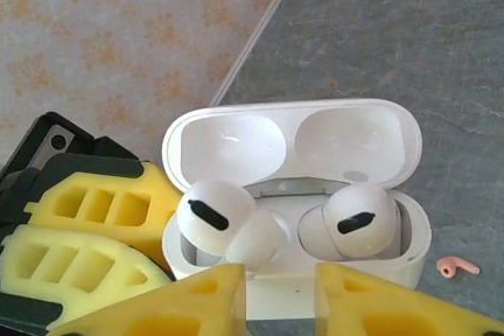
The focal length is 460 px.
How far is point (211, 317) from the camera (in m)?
0.068
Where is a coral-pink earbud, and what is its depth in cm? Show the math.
Pixel: (460, 266)
Opposite edges: (438, 269), (471, 263)
Apparent size = √((471 - 438)² + (269 - 263)²) = 34 px
Real size ≈ 2.7 cm
Distance from the camera = focal length × real size / apparent size = 460 × 2.7 / 34 = 36.5 cm
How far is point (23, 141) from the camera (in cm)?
17.3
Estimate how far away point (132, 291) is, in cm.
11.0
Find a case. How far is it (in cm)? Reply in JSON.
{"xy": [280, 294], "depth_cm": 10.4}
